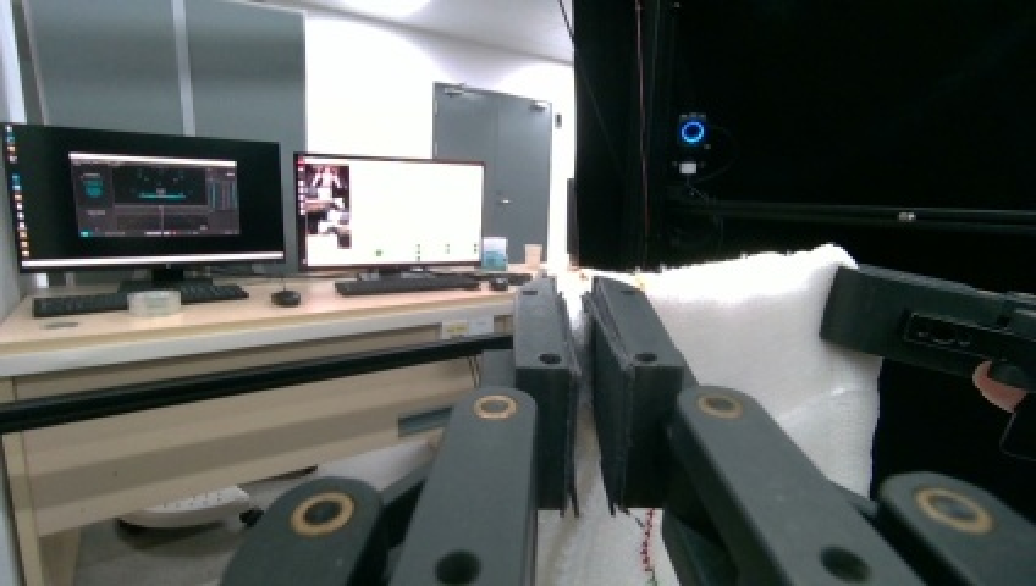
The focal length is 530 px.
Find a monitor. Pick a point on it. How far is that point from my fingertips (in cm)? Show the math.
Where the fingertips would meet: pixel (563, 328), depth ≈ 11.4 cm
Monitor: pixel (387, 208), depth ≈ 169.4 cm
Ahead = object depth − fingertip depth = 169.4 − 11.4 = 158.0 cm
Right of the fingertips ≈ -43.0 cm
Down from the fingertips ≈ -27.8 cm
Distance = √(ahead² + right² + down²) = √(158.0² + (-43.0)² + (-27.8)²) = 166.1 cm
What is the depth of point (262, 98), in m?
1.69
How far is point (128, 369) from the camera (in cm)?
109.1
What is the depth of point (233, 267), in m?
1.68
